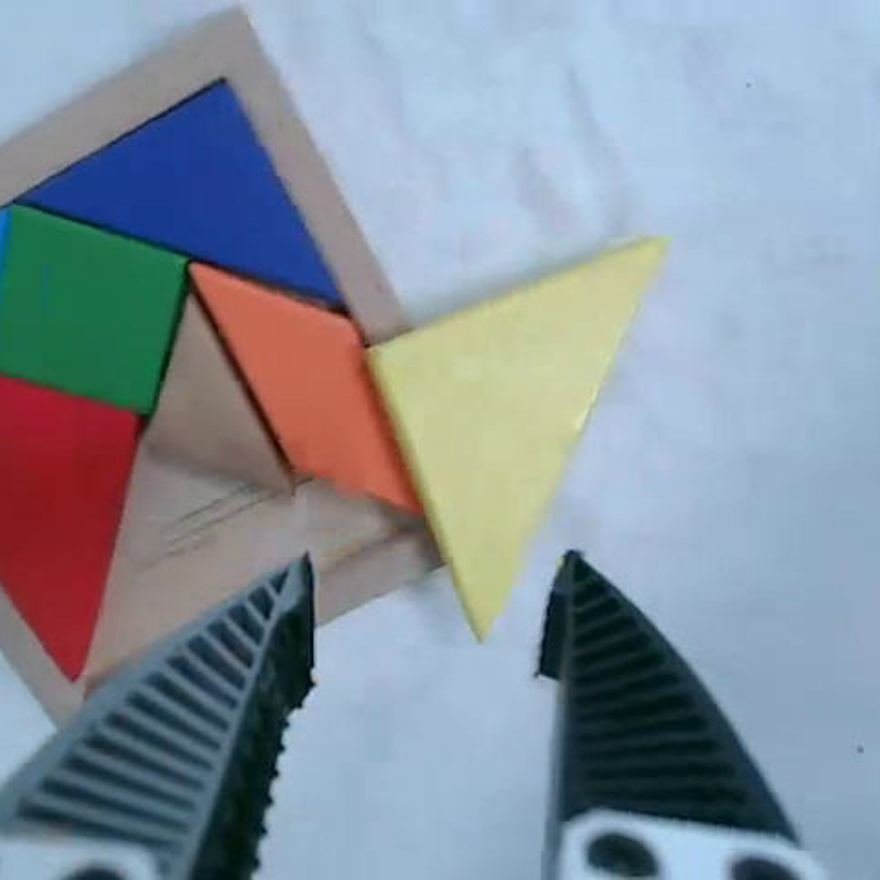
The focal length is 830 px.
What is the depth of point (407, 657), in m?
0.200
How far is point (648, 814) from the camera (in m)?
0.080
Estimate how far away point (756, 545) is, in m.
0.192
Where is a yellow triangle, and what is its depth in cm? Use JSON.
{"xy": [512, 422], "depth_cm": 17.4}
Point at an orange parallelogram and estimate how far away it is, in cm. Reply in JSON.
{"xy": [312, 385], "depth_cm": 17.2}
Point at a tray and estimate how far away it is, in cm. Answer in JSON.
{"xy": [92, 129], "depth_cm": 16.8}
